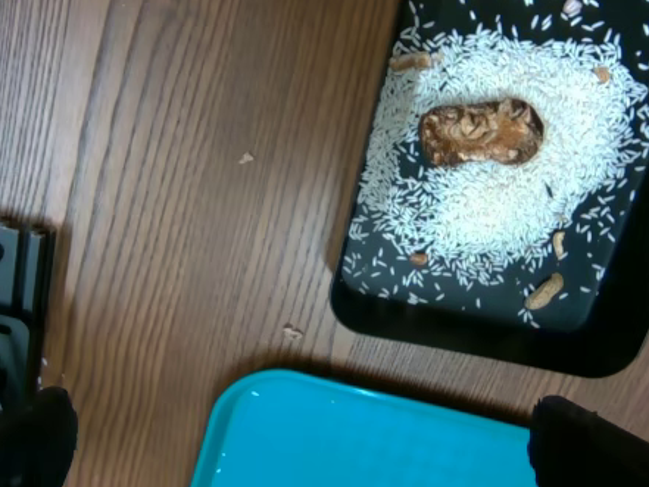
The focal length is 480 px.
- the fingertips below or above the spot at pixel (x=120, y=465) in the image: above
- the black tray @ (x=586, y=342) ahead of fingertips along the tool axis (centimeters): 18
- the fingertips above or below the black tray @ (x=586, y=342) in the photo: below
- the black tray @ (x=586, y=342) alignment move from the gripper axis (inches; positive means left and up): (-7, -5)
